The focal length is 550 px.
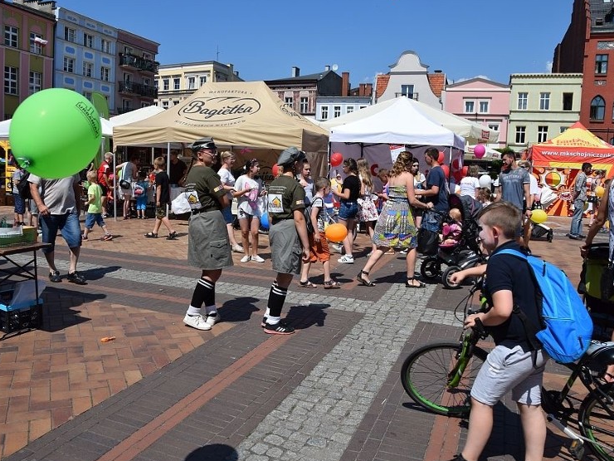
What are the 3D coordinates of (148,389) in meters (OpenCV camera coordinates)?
(-1.19, 1.19, 4.06)

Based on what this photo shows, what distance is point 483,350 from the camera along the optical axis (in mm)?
3503

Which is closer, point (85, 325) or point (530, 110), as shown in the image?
point (85, 325)

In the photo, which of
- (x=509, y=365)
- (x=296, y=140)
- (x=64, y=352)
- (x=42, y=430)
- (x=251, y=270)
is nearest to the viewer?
(x=509, y=365)

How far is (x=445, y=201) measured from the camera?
8.55 metres

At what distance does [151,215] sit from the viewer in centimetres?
1612

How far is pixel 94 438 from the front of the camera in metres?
3.31

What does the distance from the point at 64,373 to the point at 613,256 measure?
445 centimetres

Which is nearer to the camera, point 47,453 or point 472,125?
point 47,453

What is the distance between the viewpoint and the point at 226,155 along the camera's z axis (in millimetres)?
8944

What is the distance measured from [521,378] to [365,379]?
1.76 metres

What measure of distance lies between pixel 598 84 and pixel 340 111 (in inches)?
949

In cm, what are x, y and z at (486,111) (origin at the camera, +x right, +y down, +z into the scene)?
(1726, -1142, 5304)

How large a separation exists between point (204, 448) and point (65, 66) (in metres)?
49.3

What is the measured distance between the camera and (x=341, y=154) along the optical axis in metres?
14.9

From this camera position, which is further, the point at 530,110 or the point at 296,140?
the point at 530,110

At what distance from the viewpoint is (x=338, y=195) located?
9116 millimetres

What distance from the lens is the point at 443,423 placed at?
3740 millimetres

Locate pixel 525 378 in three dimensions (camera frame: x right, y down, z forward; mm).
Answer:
(1128, 763, 2857)

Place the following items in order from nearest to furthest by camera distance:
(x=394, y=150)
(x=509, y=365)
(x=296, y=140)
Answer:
(x=509, y=365), (x=296, y=140), (x=394, y=150)

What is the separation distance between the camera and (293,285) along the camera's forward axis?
7.62 meters

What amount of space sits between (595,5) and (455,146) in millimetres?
48163

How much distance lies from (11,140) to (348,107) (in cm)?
5514
